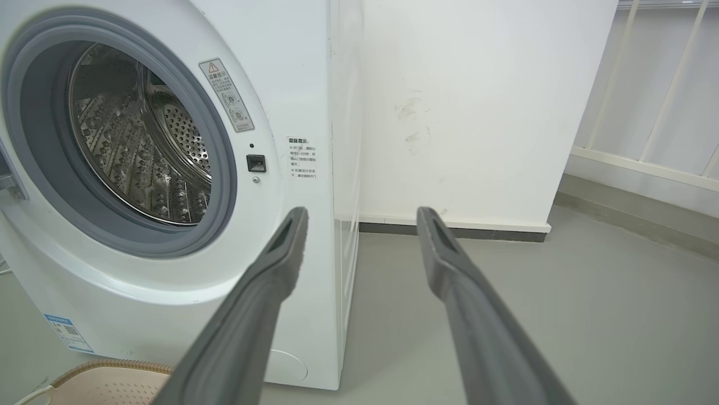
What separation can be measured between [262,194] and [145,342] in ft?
1.428

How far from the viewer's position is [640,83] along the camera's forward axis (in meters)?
1.109

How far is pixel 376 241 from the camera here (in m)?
1.039

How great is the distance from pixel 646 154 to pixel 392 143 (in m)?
1.176

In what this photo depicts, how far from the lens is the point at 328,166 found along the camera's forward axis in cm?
32.2

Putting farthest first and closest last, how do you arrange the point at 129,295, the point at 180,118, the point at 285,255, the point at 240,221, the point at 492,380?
the point at 180,118 → the point at 129,295 → the point at 240,221 → the point at 285,255 → the point at 492,380

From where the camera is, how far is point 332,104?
0.980ft

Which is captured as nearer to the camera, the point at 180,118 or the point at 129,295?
the point at 129,295

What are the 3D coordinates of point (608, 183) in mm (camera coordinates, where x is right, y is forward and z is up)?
(1215, 1304, 76)

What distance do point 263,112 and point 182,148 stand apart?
61.5cm

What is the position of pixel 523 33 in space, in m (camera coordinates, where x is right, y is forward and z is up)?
(0.459, 0.753, 0.461)

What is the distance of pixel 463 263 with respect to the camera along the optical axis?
8.2 cm

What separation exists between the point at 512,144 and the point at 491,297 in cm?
95.6

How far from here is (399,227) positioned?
1064 millimetres

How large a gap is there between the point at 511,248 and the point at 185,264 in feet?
3.237

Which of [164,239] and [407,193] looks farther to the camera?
[407,193]

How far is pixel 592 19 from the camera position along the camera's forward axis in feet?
2.369

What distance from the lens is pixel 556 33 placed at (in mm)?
743

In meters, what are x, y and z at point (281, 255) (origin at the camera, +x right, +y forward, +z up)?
(-0.024, 0.087, -0.018)

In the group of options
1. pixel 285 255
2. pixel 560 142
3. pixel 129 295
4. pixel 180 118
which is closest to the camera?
pixel 285 255

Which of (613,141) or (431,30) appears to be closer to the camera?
(431,30)

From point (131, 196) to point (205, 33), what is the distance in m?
0.529

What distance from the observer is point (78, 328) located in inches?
20.79
